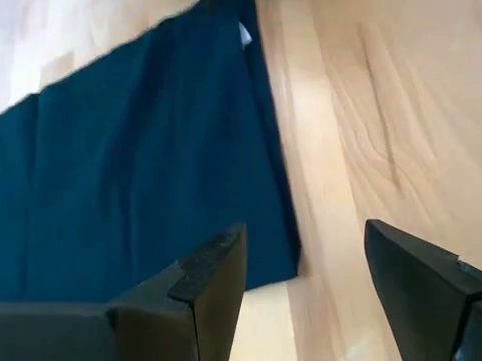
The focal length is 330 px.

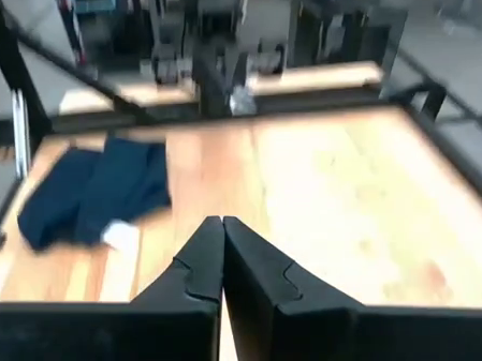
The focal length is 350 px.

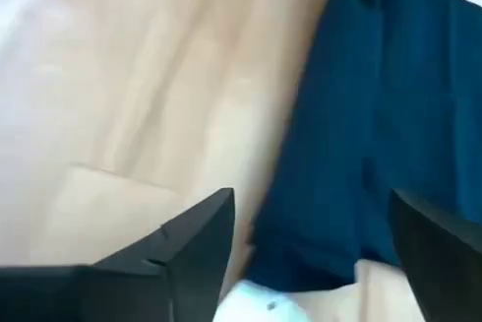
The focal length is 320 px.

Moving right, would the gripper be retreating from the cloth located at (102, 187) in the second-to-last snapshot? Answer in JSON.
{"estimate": true}

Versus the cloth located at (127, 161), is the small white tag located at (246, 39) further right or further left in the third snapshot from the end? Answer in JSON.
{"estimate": "right"}

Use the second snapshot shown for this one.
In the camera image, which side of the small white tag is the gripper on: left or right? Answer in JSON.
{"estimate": "right"}

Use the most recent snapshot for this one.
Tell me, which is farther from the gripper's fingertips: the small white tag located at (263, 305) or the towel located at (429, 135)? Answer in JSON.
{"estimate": "towel"}

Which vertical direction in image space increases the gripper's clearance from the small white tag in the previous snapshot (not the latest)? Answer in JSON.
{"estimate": "up"}

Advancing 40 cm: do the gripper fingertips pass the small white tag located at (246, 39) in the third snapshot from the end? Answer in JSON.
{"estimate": true}

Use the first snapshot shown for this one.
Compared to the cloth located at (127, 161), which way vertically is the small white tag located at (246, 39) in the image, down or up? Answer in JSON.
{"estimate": "up"}

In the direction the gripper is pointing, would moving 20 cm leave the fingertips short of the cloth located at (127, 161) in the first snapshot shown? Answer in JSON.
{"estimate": false}

